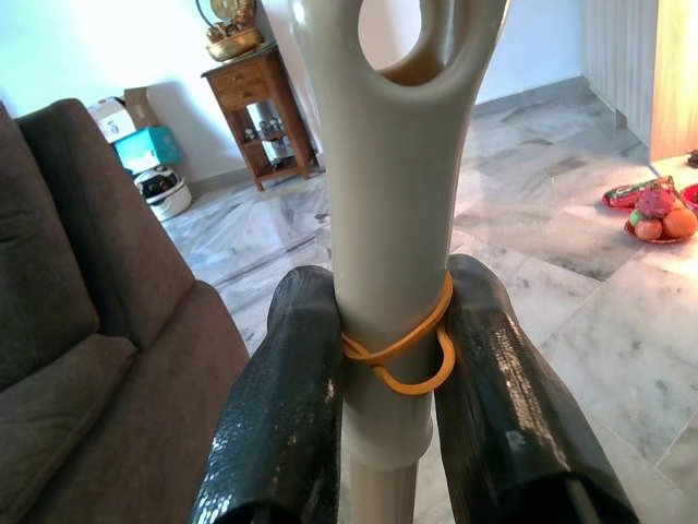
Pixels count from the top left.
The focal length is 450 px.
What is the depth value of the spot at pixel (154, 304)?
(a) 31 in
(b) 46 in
a
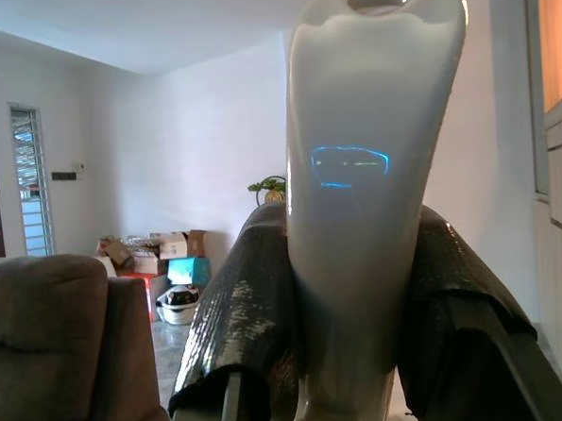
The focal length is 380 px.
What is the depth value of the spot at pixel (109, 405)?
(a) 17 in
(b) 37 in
b
